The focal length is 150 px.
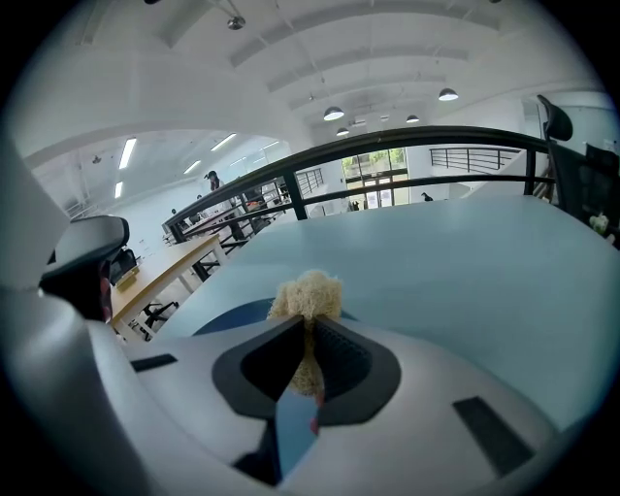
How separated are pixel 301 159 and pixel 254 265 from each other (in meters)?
0.540

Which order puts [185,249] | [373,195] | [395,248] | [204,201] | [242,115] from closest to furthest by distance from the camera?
[395,248] < [185,249] < [204,201] < [242,115] < [373,195]

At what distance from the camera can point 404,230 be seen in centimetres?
29.5

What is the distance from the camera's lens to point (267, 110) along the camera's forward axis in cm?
293.3

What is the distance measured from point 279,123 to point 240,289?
526.6 cm

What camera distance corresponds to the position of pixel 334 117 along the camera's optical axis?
2981 millimetres

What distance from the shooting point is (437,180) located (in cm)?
50.5

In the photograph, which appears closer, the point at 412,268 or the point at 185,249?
the point at 412,268

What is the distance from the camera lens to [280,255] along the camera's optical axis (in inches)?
14.03

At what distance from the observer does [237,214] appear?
7.951 feet

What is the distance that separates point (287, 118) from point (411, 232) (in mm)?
5961

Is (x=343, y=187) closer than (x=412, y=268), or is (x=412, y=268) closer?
(x=412, y=268)

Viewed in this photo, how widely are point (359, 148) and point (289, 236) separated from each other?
1.593 feet

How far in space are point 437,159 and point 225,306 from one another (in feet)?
31.142

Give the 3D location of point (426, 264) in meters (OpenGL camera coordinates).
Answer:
(0.185, -0.028, -0.193)

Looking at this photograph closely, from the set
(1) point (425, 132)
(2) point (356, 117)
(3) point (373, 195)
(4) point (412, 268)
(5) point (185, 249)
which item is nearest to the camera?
(4) point (412, 268)

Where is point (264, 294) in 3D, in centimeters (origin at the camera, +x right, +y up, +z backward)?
(-8.1, -8.4, -24.8)

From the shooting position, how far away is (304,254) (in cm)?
33.0

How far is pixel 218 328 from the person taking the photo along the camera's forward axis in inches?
6.67

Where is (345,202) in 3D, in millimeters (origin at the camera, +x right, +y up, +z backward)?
(2053, 2600, -7886)

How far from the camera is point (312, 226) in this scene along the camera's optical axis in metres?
0.467

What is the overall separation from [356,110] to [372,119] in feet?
2.487

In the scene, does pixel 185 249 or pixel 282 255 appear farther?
pixel 185 249
